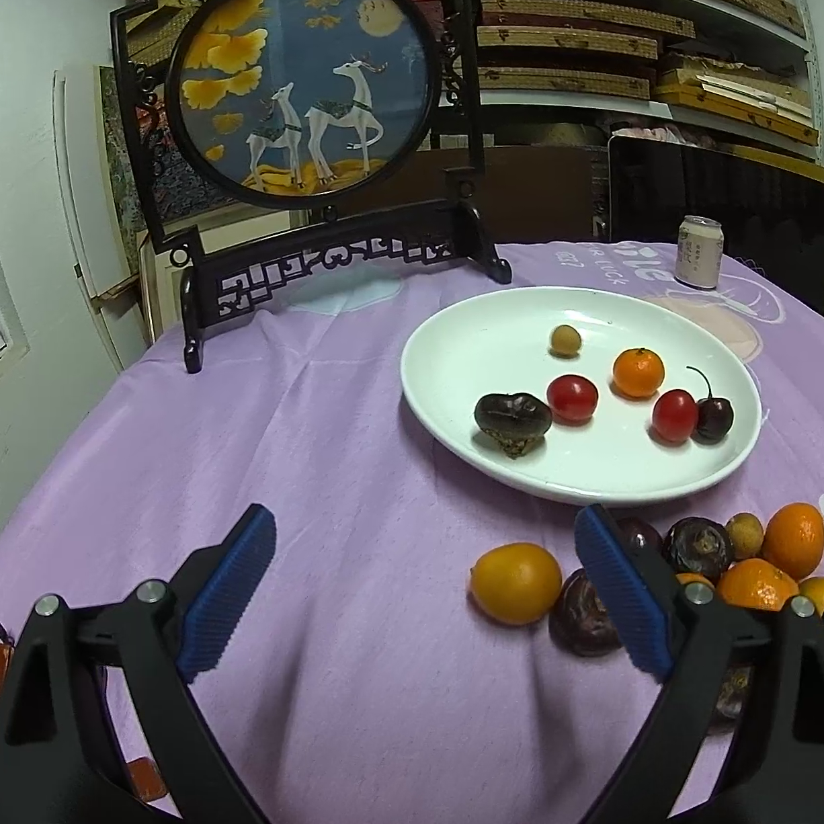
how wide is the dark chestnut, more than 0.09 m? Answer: no
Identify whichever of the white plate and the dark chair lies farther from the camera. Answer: the dark chair
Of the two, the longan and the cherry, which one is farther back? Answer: the longan
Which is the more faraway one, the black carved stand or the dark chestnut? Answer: the black carved stand
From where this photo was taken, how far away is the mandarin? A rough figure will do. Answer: about 0.26 m
